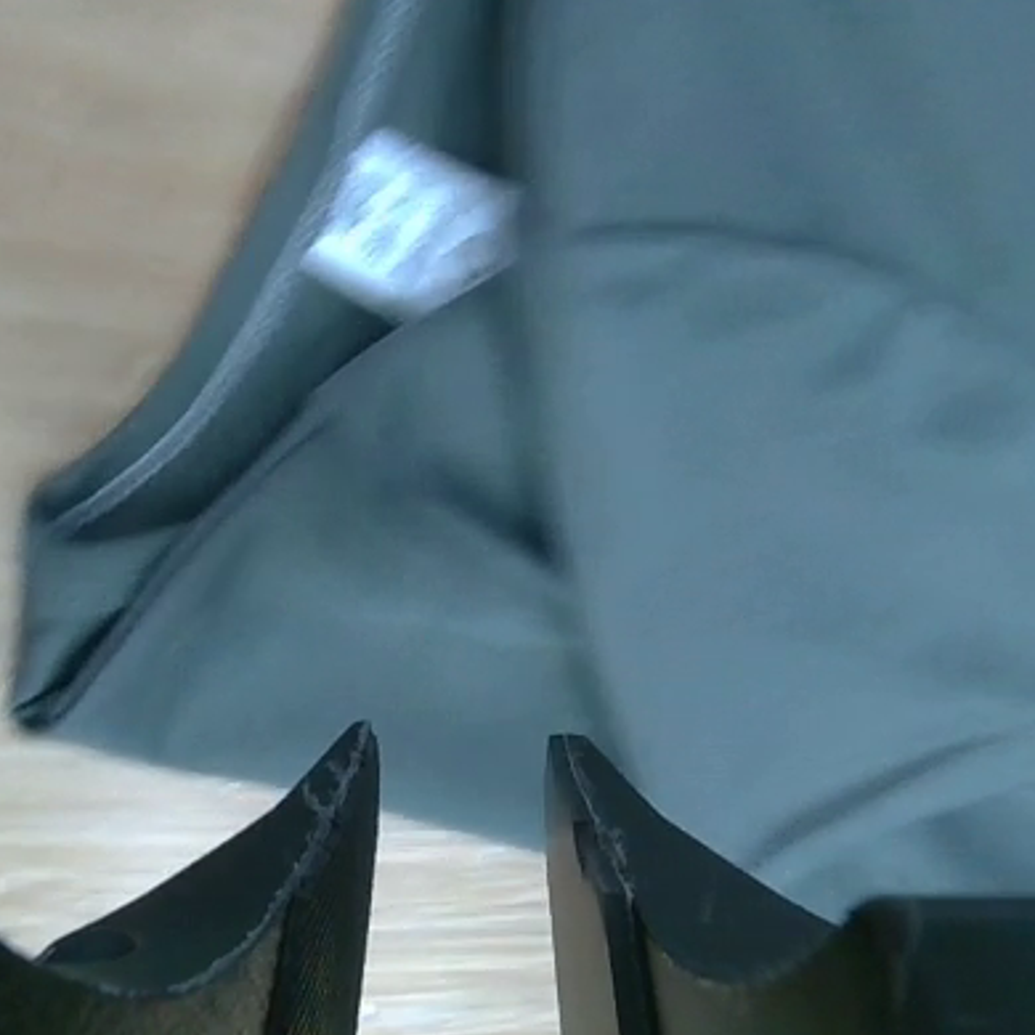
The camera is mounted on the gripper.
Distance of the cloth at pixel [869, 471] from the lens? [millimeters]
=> about 212 mm
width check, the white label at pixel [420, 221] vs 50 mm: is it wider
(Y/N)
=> N
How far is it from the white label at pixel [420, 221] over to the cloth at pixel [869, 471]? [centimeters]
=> about 10.5 cm
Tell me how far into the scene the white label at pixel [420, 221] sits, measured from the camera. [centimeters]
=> about 16.6 cm
